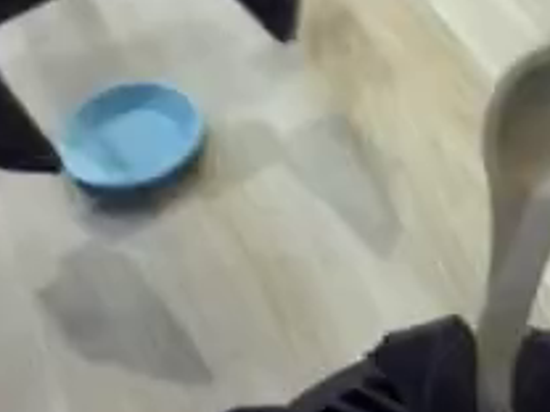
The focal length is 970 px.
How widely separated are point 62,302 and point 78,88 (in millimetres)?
156

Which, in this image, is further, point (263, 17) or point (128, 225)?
point (128, 225)

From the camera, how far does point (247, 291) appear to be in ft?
1.628

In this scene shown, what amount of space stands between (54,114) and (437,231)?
0.242 metres

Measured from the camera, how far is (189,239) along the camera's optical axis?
52.6 cm

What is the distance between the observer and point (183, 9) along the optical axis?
0.649 m

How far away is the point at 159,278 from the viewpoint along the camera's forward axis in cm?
51.3

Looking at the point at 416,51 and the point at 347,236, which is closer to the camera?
the point at 347,236

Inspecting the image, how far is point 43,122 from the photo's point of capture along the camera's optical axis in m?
0.603

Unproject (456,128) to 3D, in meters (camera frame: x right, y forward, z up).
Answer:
(0.101, 0.542, 0.044)

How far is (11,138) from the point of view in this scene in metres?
0.364

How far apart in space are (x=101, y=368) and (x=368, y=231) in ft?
0.480

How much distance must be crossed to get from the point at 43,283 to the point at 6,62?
17.9cm

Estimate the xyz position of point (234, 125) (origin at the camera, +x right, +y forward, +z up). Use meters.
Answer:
(-0.021, 0.574, 0.045)

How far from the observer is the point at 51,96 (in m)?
0.616

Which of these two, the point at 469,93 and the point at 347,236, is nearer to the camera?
the point at 347,236

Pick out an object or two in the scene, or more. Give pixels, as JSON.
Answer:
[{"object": "wooden spoon", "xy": [532, 191]}]

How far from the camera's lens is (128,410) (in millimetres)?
465
